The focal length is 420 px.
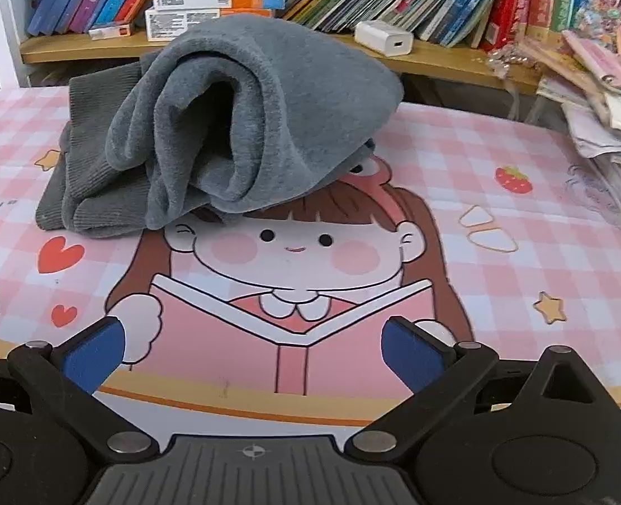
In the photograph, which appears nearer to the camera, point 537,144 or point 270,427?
point 270,427

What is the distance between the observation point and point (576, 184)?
0.34 metres

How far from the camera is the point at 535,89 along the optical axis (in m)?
0.40

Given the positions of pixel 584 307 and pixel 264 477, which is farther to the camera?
pixel 584 307

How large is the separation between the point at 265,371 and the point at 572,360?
0.15 m

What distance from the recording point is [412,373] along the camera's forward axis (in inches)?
4.52

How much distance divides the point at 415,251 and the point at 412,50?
28.6 cm

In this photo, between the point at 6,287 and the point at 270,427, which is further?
the point at 6,287

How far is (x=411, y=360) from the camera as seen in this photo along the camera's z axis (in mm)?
115

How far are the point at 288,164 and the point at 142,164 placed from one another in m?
0.10

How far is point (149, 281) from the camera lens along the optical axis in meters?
0.23

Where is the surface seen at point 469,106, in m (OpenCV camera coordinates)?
(0.201, -0.174, 0.468)

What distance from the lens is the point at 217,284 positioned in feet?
0.76

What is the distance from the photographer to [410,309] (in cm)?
23.1

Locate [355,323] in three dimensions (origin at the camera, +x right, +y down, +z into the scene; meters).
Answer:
(0.024, 0.038, 0.221)

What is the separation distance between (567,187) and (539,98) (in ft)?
0.47

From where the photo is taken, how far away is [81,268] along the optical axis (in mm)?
228
